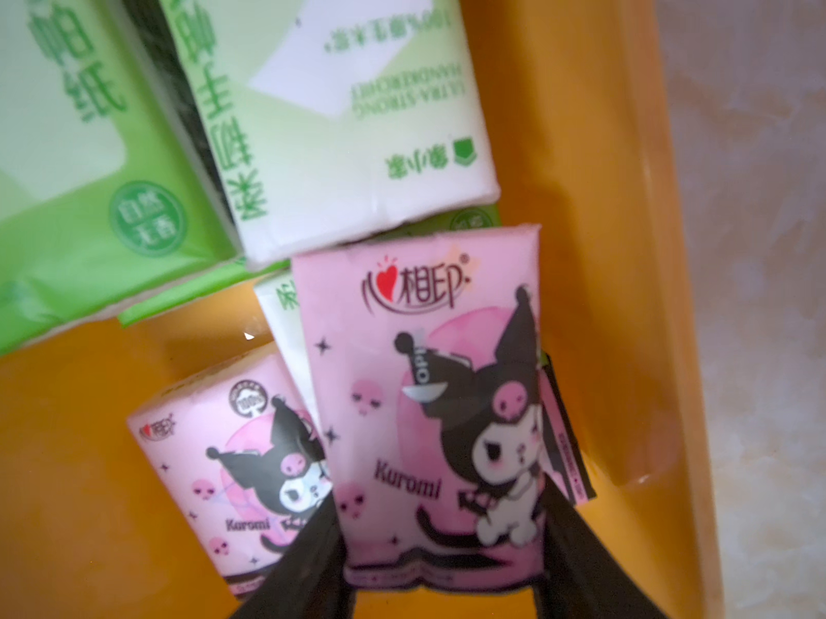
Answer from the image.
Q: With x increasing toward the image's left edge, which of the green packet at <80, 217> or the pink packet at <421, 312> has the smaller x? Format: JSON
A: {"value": "the pink packet"}
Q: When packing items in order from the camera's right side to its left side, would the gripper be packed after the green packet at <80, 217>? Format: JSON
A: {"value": "no"}
